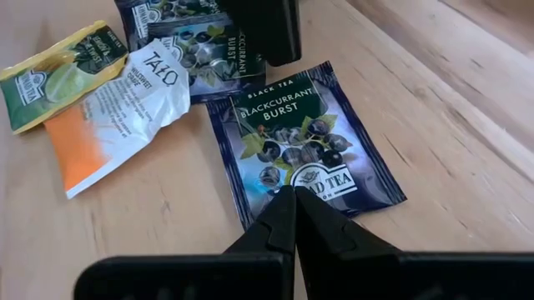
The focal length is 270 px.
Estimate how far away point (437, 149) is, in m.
0.104
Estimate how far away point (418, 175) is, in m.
0.100
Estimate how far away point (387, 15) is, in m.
0.141
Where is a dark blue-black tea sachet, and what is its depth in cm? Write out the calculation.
Location: (294, 138)
Endpoints: (230, 179), (365, 131)
Span in the image = √((365 - 230)² + (179 - 131)²) = 143 px
Physical span ≈ 5.6 cm
Distance from the camera = focal length · physical span / span in the image = 270 · 5.6 / 143 = 10.6 cm
